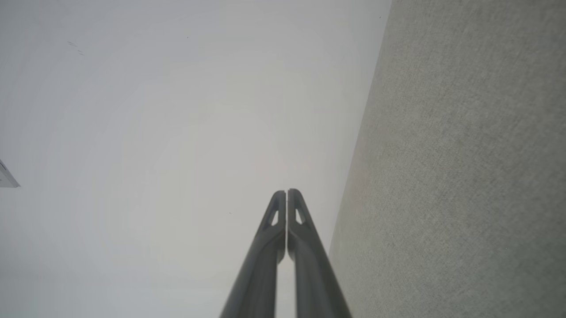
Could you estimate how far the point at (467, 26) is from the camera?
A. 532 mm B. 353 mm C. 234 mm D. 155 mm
D

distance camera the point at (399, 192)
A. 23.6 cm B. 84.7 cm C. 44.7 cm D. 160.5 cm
A

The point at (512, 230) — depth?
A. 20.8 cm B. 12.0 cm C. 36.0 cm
B

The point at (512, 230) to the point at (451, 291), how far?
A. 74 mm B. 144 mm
A

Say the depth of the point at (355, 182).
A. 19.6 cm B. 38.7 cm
B

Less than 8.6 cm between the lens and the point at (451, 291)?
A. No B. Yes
A

